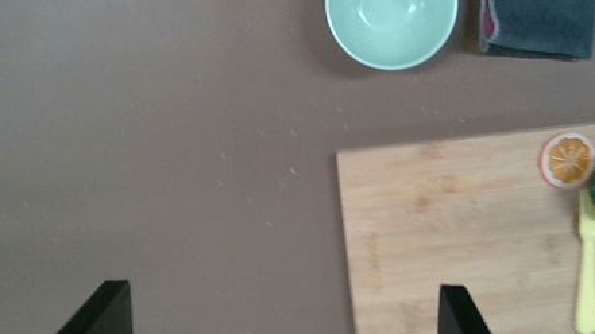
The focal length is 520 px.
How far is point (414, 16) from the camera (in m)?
0.510
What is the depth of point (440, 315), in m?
0.145
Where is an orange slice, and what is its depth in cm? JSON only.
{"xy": [568, 155], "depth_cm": 52.8}
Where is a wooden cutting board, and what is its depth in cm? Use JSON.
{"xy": [460, 212], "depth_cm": 54.0}
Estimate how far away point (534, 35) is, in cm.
49.9
